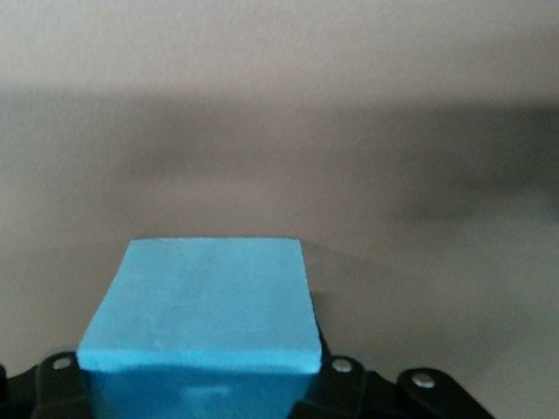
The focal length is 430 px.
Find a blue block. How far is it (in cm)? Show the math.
Pixel: (199, 344)
Endpoints: (84, 337), (317, 337)
Size in the image = 317 - 84 = 233 px
True size ≈ 5.9 cm
Distance from the camera = focal length · true size / size in the image = 430 · 5.9 / 233 = 10.9 cm
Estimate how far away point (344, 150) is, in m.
0.143
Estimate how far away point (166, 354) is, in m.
0.104
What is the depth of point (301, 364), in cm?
10.4
